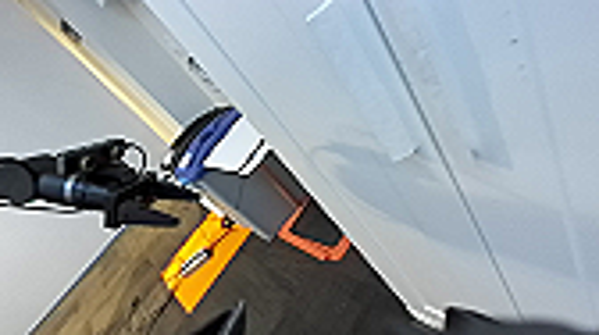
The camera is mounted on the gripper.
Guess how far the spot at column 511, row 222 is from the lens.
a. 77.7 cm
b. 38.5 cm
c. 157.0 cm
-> b
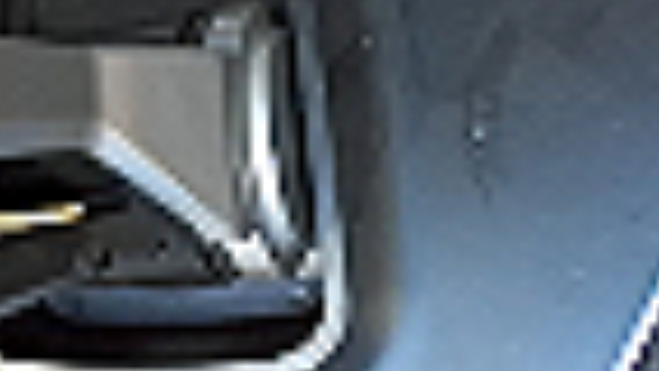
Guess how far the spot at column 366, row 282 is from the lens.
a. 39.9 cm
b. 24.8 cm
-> a
